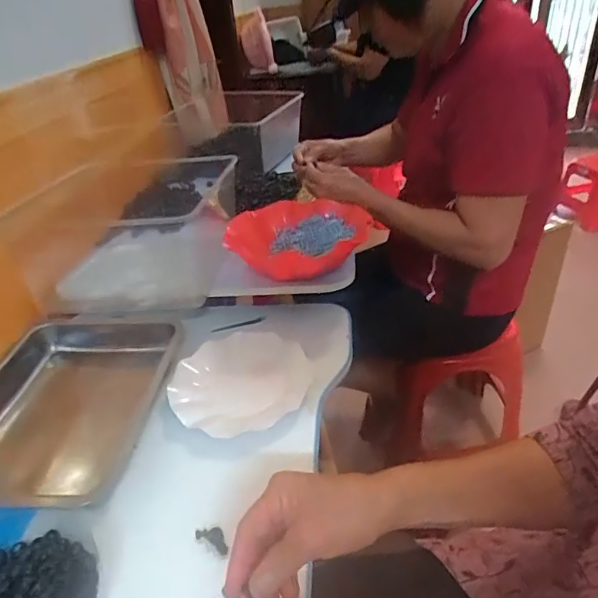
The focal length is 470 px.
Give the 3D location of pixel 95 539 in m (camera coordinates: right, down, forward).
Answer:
(-0.199, 0.234, 0.458)

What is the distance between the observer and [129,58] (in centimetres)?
107.4

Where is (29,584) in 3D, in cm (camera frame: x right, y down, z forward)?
(-24.2, 25.6, 42.3)

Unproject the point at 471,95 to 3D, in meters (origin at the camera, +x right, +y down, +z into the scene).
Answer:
(0.274, -0.324, 0.748)

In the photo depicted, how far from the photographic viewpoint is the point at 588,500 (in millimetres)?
377

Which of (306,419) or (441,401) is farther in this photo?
(441,401)

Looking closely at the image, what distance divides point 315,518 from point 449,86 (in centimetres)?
68.1

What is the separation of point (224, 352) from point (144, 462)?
0.190m

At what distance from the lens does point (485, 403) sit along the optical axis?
1.428m

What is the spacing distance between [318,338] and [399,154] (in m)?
0.709

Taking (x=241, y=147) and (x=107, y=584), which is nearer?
(x=107, y=584)

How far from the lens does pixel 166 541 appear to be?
0.461 metres

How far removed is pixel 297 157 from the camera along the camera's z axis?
38.11 inches

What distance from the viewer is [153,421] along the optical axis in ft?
1.890

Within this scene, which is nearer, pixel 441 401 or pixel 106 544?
pixel 106 544

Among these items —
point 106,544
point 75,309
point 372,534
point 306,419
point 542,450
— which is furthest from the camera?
point 75,309

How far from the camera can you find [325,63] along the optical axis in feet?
8.187

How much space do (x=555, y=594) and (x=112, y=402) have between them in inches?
23.63

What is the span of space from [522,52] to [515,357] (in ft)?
2.000

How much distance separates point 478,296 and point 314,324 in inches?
13.96

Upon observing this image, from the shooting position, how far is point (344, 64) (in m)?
2.521

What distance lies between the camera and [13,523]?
18.12 inches

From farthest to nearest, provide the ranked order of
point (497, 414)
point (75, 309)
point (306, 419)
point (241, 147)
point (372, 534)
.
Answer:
point (497, 414), point (241, 147), point (75, 309), point (306, 419), point (372, 534)
